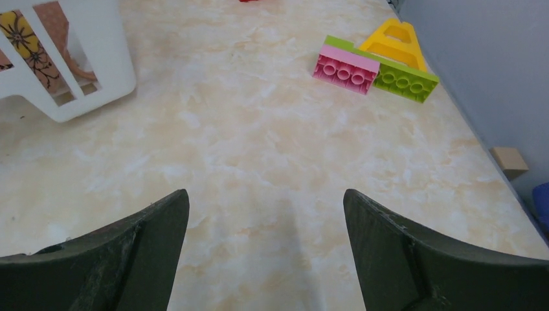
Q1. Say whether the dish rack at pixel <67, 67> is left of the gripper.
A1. yes

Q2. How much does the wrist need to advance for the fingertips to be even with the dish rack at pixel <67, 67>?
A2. About 9.9 cm along the axis.

